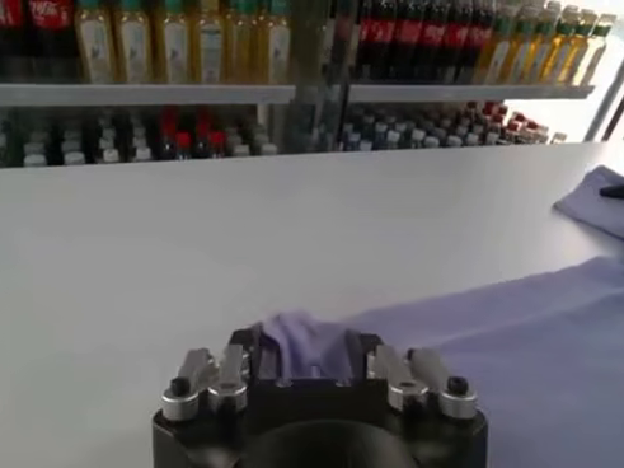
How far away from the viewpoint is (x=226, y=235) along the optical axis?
313mm

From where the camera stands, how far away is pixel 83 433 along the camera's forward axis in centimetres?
17.6

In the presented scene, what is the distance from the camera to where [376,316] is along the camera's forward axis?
26.5 centimetres

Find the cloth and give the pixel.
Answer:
(305, 341)

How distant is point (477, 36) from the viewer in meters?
1.076

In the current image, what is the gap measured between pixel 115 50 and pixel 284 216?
63.9cm

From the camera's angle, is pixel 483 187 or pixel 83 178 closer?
pixel 83 178

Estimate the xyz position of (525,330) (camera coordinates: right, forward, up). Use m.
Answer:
(0.134, 0.273, -0.061)

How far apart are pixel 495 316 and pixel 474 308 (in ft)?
0.043

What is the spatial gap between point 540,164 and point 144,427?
52.4 centimetres

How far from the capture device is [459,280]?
0.312 m

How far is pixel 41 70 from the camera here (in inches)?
28.85

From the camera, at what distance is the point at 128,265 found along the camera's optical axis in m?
0.269

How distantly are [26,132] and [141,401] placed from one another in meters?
0.939

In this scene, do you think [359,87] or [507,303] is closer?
[507,303]

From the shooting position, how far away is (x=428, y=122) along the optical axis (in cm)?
128.5

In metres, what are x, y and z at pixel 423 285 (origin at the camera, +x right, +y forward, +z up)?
(0.078, 0.301, -0.036)

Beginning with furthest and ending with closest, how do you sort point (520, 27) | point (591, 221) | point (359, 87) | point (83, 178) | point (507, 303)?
1. point (520, 27)
2. point (359, 87)
3. point (591, 221)
4. point (83, 178)
5. point (507, 303)
